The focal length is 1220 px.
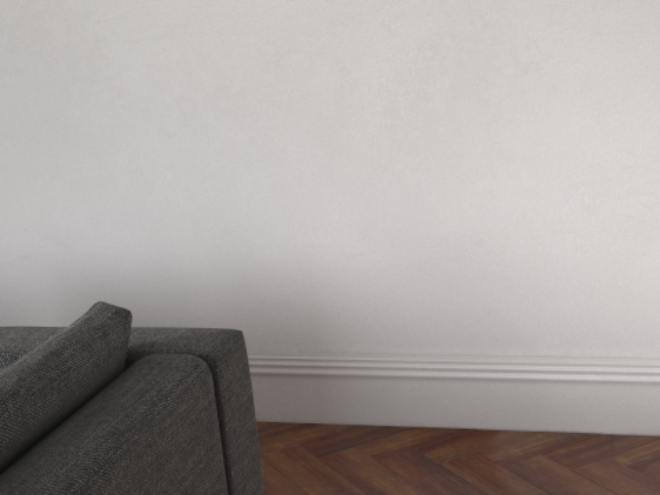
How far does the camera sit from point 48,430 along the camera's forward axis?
2454 millimetres

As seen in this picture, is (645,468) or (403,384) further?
(403,384)

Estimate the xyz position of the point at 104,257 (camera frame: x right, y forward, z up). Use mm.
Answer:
(-754, 4059, -32)

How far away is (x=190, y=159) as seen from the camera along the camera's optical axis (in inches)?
152

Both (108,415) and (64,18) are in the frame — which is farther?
(64,18)

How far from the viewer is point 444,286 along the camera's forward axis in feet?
12.3

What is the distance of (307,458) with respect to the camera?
371 centimetres

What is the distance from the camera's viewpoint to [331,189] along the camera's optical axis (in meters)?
3.76

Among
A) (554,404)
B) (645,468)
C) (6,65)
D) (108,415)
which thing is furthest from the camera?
(6,65)

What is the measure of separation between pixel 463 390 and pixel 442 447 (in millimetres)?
207

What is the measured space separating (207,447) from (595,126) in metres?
1.50

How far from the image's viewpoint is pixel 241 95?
376cm

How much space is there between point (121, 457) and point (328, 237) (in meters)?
1.58

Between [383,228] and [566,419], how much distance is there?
810mm

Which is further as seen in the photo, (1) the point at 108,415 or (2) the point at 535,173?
(2) the point at 535,173

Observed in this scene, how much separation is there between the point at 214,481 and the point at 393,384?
3.96 ft

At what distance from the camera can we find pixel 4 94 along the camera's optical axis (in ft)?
13.1

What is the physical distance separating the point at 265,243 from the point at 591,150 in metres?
1.05

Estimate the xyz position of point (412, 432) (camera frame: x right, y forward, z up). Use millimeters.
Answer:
(260, 3822, -581)

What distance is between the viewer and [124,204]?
13.1 ft

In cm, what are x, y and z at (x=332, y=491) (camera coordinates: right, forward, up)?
(1, 347, -70)

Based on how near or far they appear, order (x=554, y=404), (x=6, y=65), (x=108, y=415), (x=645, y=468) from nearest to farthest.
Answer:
1. (x=108, y=415)
2. (x=645, y=468)
3. (x=554, y=404)
4. (x=6, y=65)

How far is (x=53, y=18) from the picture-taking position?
12.7 ft
